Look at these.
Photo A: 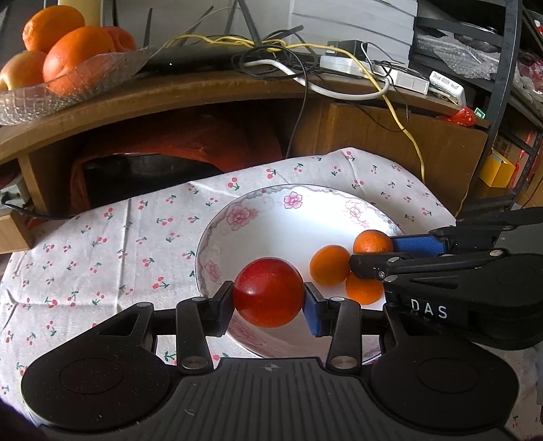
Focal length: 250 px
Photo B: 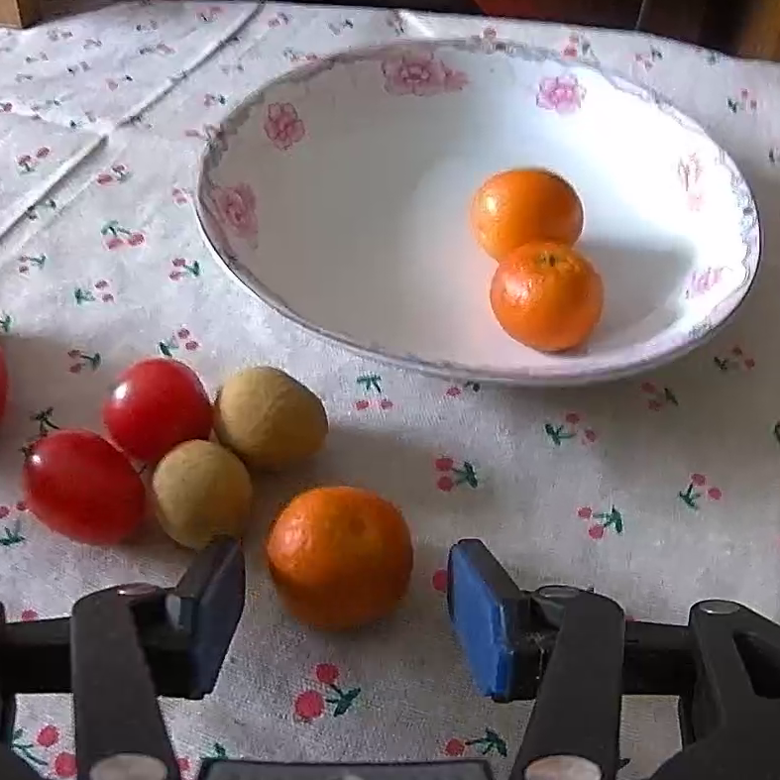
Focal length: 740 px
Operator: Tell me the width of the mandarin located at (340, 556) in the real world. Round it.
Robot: About 3cm.
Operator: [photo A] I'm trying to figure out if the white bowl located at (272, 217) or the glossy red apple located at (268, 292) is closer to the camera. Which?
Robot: Going with the glossy red apple.
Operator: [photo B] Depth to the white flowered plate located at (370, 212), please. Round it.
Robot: The depth is 25cm.
